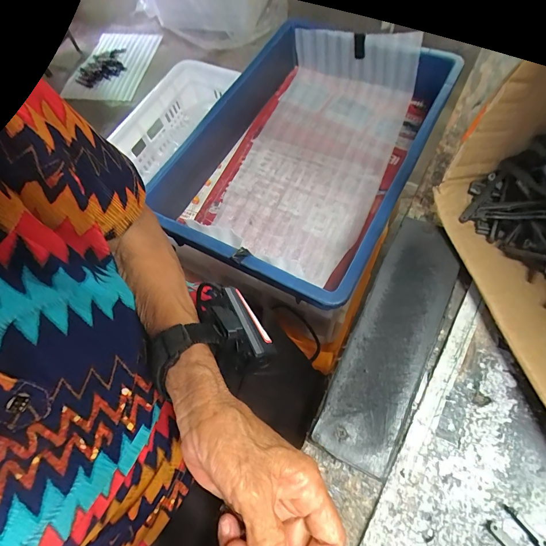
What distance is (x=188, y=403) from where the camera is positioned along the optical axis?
214 mm

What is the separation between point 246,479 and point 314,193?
37.2 centimetres

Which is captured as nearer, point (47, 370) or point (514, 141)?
point (47, 370)

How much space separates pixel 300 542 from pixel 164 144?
25.75 inches

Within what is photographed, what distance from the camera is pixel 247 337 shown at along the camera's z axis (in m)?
0.252

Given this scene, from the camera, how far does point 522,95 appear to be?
0.230 m

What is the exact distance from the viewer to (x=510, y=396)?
0.251 meters

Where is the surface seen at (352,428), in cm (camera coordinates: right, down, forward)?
(5.8, 11.3, 24.2)

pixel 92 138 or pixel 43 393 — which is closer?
pixel 43 393

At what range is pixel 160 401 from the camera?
0.922ft

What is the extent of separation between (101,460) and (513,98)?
0.384m

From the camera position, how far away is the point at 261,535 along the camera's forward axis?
17.7 centimetres

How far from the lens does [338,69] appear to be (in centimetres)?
51.2

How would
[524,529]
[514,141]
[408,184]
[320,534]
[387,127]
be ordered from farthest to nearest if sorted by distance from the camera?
[408,184]
[387,127]
[514,141]
[524,529]
[320,534]

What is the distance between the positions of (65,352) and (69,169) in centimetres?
11.3

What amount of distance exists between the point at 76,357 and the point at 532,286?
13.54 inches

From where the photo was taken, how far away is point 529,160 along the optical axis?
10.99 inches

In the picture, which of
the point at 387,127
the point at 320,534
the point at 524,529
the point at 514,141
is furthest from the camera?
the point at 387,127

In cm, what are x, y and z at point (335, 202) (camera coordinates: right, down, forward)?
(8.6, -9.6, 45.8)

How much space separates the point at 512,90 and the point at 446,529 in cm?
29.6

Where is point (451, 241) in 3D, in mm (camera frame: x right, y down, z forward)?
(151, -27, 284)

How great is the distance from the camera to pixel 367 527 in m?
0.224
